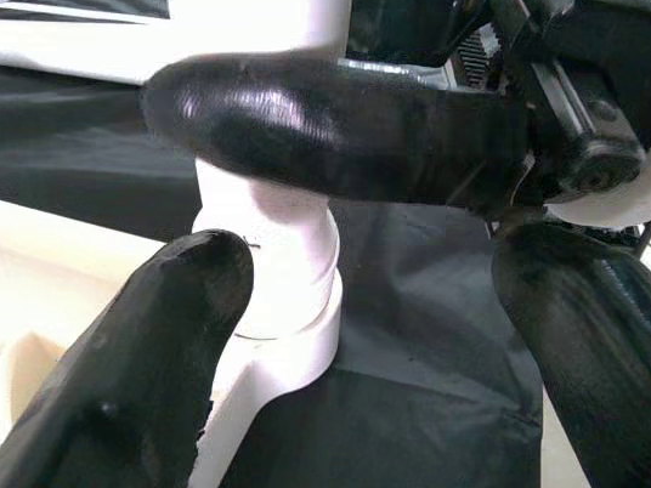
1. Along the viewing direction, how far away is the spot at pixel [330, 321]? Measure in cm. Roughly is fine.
20
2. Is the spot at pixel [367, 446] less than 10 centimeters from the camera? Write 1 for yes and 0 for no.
0
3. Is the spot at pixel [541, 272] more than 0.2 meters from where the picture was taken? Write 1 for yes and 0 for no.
0
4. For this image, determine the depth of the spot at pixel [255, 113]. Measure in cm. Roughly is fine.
8
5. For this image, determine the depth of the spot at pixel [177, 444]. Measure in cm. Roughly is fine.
7
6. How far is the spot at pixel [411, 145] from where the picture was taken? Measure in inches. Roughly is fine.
3
